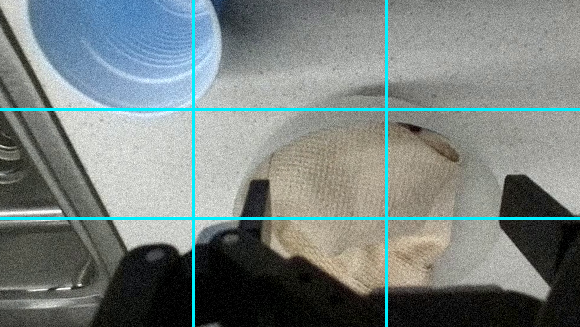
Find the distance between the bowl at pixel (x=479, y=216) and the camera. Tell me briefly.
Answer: 33.9 centimeters.
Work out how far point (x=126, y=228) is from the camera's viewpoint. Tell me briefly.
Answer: I'd estimate 47.1 centimeters.
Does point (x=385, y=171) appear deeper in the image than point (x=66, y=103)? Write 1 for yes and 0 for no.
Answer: 0
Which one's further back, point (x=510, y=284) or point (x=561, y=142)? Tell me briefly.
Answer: I'd go with point (x=510, y=284).
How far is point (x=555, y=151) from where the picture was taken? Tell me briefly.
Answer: About 37.2 centimeters from the camera.
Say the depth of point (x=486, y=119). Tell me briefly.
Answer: Approximately 35.7 centimeters.
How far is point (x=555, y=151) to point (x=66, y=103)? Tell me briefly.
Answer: Close to 42.9 centimeters.
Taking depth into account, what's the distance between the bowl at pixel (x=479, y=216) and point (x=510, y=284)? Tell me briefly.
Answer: It's about 21.0 centimeters.
